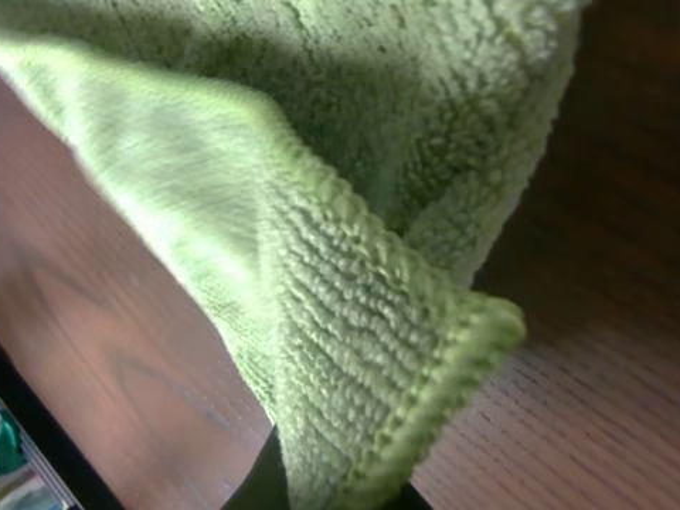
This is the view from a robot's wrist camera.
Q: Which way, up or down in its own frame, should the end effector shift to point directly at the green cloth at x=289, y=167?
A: Up.
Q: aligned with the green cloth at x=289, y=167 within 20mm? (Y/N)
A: N.
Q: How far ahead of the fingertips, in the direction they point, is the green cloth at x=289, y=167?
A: 1.1cm.
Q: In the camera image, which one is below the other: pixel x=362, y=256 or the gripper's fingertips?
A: The gripper's fingertips.
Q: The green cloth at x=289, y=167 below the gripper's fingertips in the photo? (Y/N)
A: N.
